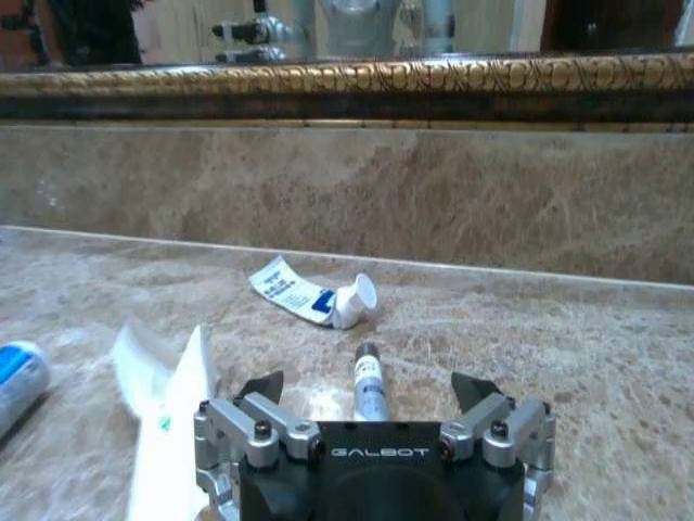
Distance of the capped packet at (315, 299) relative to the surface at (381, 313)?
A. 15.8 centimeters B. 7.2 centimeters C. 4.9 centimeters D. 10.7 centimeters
B.
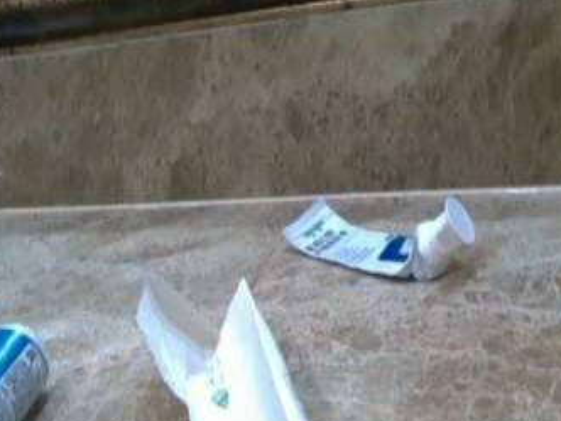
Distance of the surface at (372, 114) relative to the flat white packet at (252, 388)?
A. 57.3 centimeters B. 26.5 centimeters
B.
